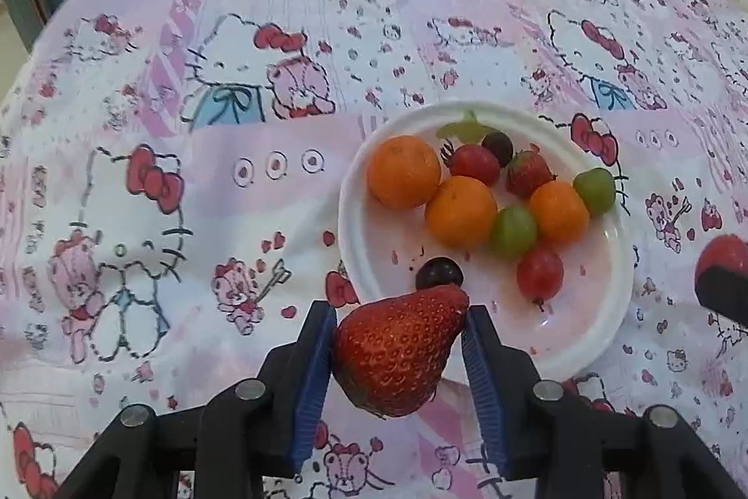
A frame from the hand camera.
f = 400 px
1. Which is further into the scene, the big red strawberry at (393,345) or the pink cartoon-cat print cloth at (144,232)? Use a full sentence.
Seen from the camera, of the big red strawberry at (393,345) and the pink cartoon-cat print cloth at (144,232) the further one is the pink cartoon-cat print cloth.
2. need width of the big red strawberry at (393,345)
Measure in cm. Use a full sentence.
A gripper closing on the big red strawberry at (393,345) needs an opening of about 3.1 cm.
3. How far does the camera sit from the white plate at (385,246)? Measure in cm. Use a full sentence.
Seen from the camera, the white plate at (385,246) lies at a depth of 23.8 cm.
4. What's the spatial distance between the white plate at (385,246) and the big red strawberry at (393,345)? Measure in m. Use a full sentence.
The distance of the white plate at (385,246) from the big red strawberry at (393,345) is about 0.138 m.
